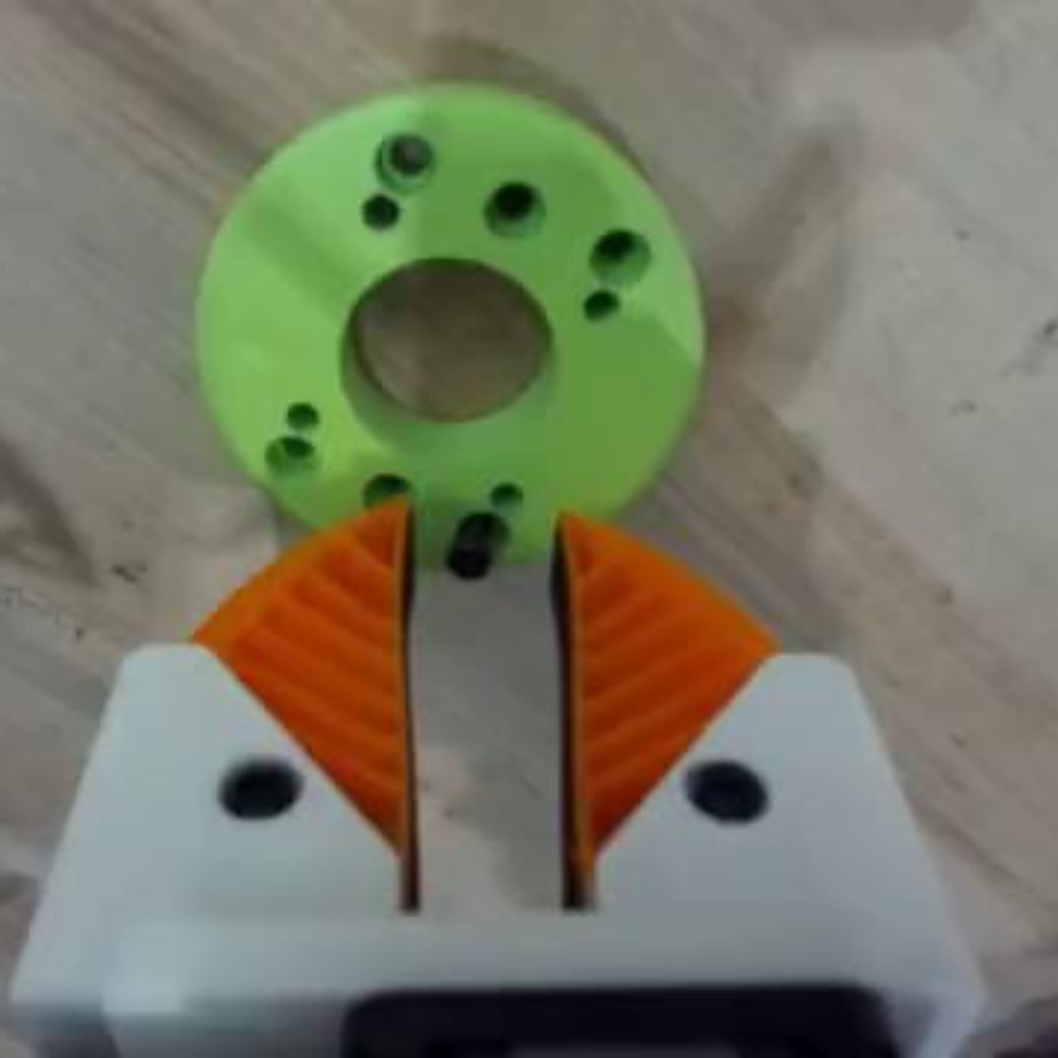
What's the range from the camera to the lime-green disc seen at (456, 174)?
Maybe 17.1 cm.
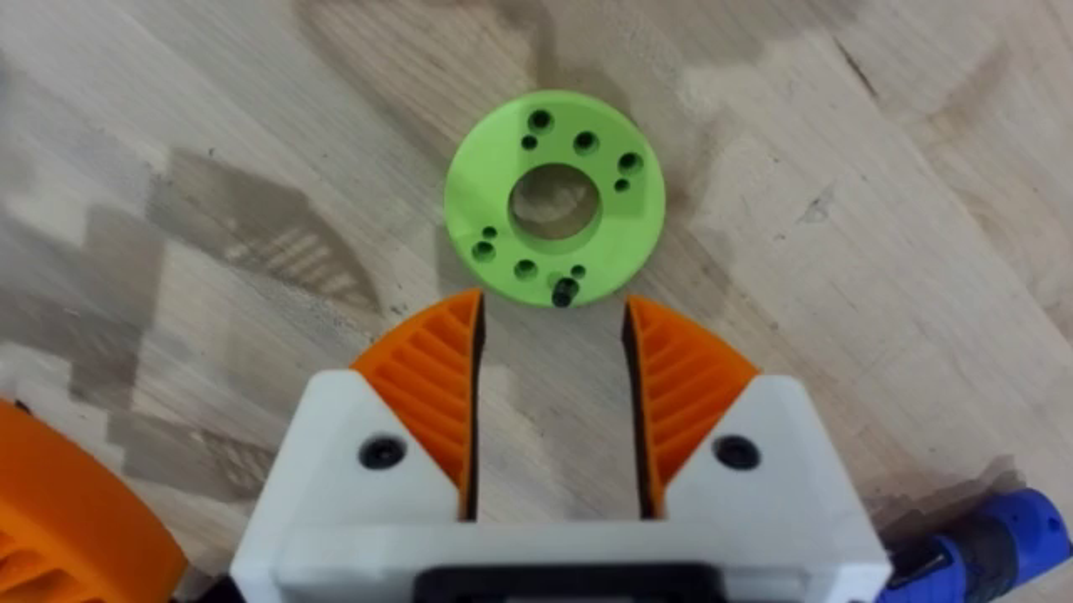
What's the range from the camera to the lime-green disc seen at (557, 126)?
Maybe 23.0 cm.
